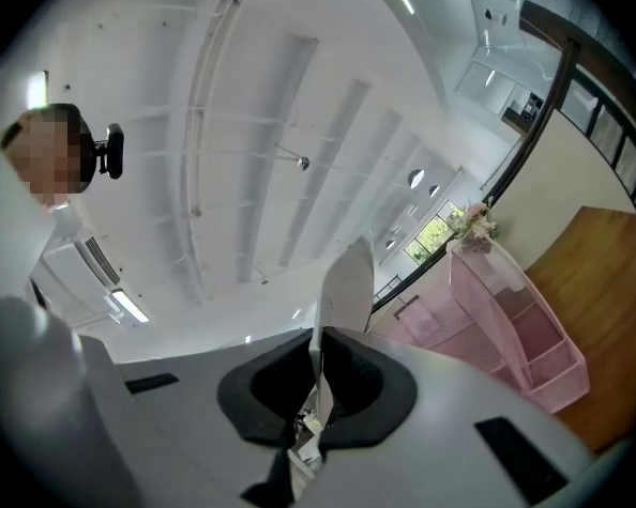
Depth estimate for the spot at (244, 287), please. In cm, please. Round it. 458 centimeters
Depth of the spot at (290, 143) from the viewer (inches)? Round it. 97 inches
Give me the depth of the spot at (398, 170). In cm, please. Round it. 444 centimeters
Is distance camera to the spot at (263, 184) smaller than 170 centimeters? no
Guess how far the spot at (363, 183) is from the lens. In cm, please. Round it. 420 centimeters
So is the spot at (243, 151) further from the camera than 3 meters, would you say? no
